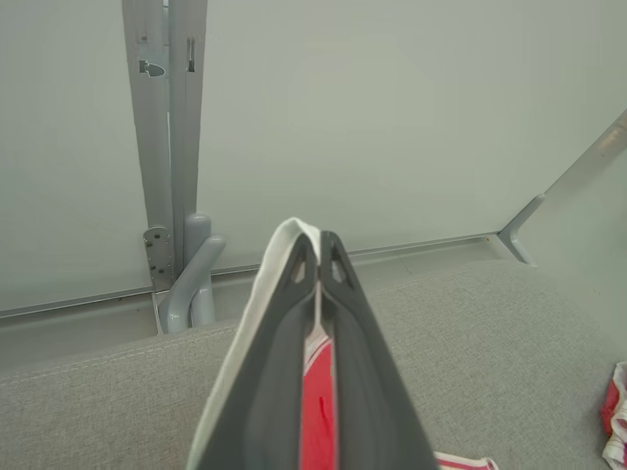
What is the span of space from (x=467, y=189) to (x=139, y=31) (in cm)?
69.7

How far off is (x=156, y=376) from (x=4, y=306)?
424 millimetres

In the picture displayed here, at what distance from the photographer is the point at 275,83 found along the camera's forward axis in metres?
0.38

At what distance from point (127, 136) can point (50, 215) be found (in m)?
0.15

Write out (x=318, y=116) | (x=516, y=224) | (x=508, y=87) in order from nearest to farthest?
(x=318, y=116), (x=508, y=87), (x=516, y=224)

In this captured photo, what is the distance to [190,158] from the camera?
413 mm

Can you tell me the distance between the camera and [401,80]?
17.18 inches

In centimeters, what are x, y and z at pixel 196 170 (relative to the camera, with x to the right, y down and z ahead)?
(-16.0, -9.0, 43.2)

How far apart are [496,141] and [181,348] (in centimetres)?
66.1

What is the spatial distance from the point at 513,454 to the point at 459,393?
58 mm

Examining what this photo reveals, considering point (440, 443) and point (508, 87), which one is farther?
point (508, 87)

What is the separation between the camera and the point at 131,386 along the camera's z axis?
0.763ft

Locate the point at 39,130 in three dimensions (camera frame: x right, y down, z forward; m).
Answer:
(-0.282, -0.108, 0.309)

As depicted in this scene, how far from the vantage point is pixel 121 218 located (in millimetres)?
438

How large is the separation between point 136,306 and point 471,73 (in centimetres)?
66.7

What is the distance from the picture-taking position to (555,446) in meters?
0.28

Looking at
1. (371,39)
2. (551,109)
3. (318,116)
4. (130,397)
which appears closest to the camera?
(130,397)

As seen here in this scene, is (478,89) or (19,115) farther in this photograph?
(478,89)

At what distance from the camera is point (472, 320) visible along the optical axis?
364 millimetres

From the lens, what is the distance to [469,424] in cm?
27.1

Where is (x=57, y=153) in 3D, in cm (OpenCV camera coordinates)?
(-28.2, -9.1, 33.5)

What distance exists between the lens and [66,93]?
293 mm

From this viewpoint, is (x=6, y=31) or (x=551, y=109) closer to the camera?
(x=6, y=31)
